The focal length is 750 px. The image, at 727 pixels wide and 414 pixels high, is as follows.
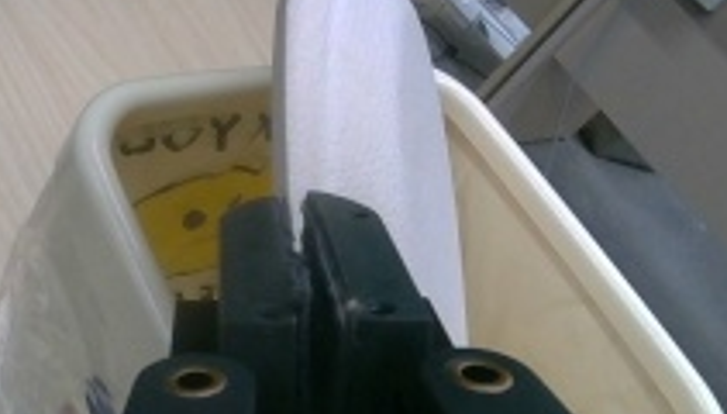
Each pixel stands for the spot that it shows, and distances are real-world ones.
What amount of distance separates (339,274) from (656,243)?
2.044 metres

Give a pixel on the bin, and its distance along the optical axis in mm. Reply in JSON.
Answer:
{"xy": [597, 291], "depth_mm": 247}

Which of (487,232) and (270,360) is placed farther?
(487,232)

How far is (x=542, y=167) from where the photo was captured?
193.4cm

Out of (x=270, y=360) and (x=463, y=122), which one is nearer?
(x=270, y=360)

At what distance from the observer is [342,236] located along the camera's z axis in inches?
3.71

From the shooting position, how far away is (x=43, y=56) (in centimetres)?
37.8

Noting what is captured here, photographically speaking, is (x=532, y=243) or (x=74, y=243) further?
(x=532, y=243)

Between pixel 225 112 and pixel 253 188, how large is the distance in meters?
0.048

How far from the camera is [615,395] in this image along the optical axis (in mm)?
247

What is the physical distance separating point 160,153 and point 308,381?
0.457 ft

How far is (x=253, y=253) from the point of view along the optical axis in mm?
91

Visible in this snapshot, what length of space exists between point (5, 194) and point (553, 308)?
0.230 meters

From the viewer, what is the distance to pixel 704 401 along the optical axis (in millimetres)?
231

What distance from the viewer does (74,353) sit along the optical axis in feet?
0.546

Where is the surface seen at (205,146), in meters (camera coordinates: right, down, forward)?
(-0.047, -0.018, 0.218)

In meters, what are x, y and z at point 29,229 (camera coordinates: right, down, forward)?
(-0.083, 0.006, 0.176)

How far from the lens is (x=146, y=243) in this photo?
154 mm

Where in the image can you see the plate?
(356, 84)
